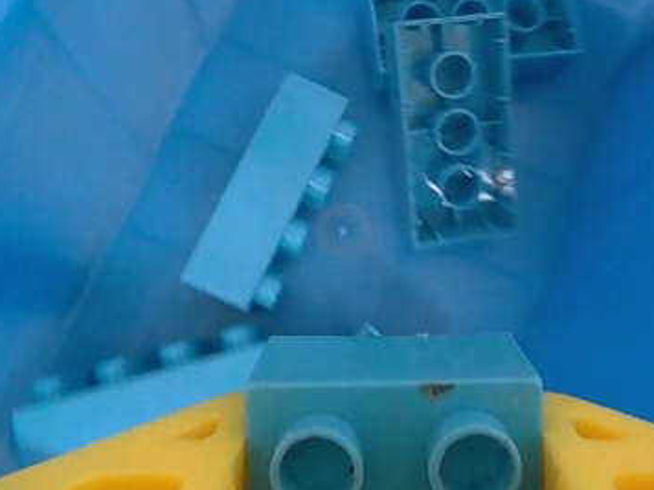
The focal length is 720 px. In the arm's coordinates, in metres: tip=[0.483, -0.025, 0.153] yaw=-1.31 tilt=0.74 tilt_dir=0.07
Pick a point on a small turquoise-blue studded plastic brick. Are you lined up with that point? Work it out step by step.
Small turquoise-blue studded plastic brick: at (394, 450)
Spot straight below the gripper: (396, 432)
Offset right in the image ≈ -0.004 m
Offset up in the image ≈ 0.000 m
Image right, in the arm's axes = (cos(yaw), sin(yaw)) = (cos(-1.31), sin(-1.31)) = (0.258, -0.966)
Image up, in the arm's axes = (-sin(yaw), cos(yaw)) = (0.966, 0.258)
Move = offset right × image right + offset up × image up = -0.004 × (0.258, -0.966) + 0.000 × (0.966, 0.258) = (-0.001, 0.004) m
Goal = tip + move = (0.483, -0.025) + (-0.001, 0.004) = (0.482, -0.021) m
Distance to move = √((-0.001)² + 0.004²) = 0.004 m
Lined up (within 0.02 m)? 0.004 < 0.02, so yes
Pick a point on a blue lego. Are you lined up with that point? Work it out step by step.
Blue lego: at (256, 232)
Spot straight below the gripper: (396, 432)
Offset right in the image ≈ -0.020 m
Offset up in the image ≈ 0.043 m
Image right, in the arm's axes = (cos(yaw), sin(yaw)) = (cos(-1.31), sin(-1.31)) = (0.258, -0.966)
Image up, in the arm's axes = (-sin(yaw), cos(yaw)) = (0.966, 0.258)
Move = offset right × image right + offset up × image up = -0.020 × (0.258, -0.966) + 0.043 × (0.966, 0.258) = (0.036, 0.030) m
Goal = tip + move = (0.483, -0.025) + (0.036, 0.030) = (0.519, 0.005) m
Distance to move = √(0.036² + 0.030²) = 0.047 m
Lined up (within 0.02 m)? 0.047 ≥ 0.02, so no
